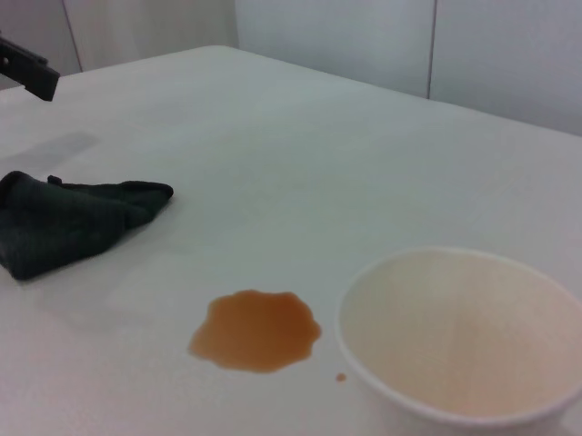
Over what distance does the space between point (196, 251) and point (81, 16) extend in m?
1.209

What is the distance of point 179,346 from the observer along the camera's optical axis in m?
0.268

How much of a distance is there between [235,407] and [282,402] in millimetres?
20

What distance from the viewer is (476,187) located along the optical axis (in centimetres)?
40.3

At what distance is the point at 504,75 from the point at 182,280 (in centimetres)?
38.0

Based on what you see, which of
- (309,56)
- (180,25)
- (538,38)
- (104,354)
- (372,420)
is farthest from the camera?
(180,25)

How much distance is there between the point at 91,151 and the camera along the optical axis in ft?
1.656

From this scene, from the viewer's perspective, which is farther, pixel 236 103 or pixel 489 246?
pixel 236 103

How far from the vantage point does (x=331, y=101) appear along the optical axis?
1.954ft

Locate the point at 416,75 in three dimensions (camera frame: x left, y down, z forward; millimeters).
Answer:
(-134, -161, 618)

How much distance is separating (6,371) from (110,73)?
0.559 metres

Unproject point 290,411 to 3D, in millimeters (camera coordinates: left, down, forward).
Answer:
(3, 80, 229)

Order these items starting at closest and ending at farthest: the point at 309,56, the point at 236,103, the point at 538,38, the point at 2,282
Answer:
the point at 2,282
the point at 538,38
the point at 236,103
the point at 309,56

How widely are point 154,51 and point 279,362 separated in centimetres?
100.0

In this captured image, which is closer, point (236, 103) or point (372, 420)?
point (372, 420)

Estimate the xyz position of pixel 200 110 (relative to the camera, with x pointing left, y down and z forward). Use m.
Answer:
(0.103, -0.117, 0.591)

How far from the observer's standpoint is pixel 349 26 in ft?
2.217

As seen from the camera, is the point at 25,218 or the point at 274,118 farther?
the point at 274,118

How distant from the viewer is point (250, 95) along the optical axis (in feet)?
2.056

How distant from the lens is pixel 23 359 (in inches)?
10.50

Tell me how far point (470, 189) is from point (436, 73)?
0.234 meters

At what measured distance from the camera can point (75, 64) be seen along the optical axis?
1391mm

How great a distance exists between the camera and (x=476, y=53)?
1.787 feet
